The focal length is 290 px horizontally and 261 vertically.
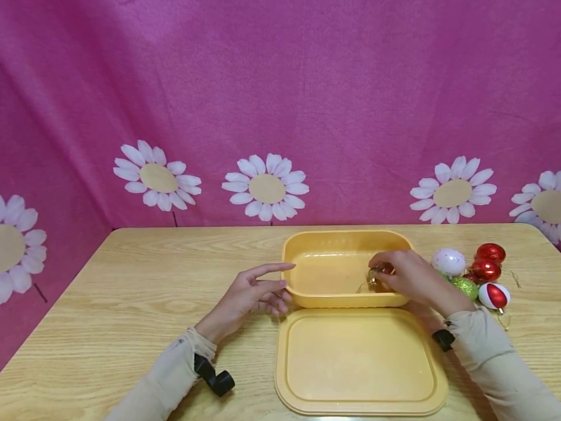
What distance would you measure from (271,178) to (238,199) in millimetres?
99

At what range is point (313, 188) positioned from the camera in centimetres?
62.4

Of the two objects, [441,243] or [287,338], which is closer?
[287,338]

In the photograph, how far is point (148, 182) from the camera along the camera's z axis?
0.64 m

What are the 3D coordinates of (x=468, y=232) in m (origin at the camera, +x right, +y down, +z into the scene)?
(0.422, 0.056, 0.633)

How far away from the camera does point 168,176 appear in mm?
630

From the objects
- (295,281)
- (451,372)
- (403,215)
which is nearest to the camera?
(451,372)

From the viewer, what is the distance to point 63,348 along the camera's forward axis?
49.5cm

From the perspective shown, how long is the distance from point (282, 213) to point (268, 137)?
0.20m

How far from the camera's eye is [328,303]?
498 mm

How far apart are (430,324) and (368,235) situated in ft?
0.69

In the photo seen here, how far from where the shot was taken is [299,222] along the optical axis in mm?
690

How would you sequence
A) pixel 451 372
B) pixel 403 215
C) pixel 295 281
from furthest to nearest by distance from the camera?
1. pixel 403 215
2. pixel 295 281
3. pixel 451 372

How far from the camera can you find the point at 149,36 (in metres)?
0.42

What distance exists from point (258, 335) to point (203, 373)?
11.4cm

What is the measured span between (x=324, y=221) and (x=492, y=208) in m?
0.37

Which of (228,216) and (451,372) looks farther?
(228,216)

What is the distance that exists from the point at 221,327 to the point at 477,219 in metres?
0.60

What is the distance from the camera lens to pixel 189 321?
0.52m

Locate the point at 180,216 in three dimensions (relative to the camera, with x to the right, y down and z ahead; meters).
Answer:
(-0.233, 0.016, 0.702)

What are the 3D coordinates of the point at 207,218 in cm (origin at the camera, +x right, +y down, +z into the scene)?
(-17.1, 2.1, 70.5)

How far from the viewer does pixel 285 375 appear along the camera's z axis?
0.43 metres
